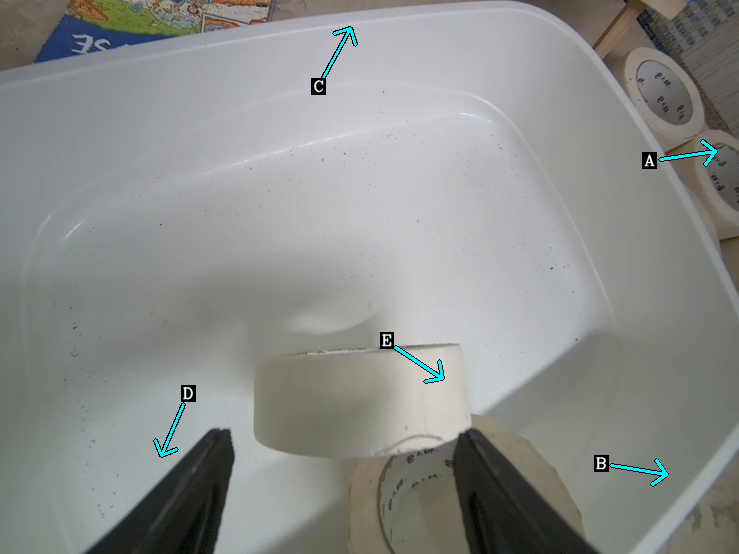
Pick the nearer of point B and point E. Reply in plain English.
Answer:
Point E is nearer.
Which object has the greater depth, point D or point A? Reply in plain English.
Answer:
Probably point A.
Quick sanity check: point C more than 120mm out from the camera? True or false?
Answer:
true
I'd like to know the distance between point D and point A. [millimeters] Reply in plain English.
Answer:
Roughly 583mm in a straight line.
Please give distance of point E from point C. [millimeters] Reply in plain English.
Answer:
Approximately 192mm.
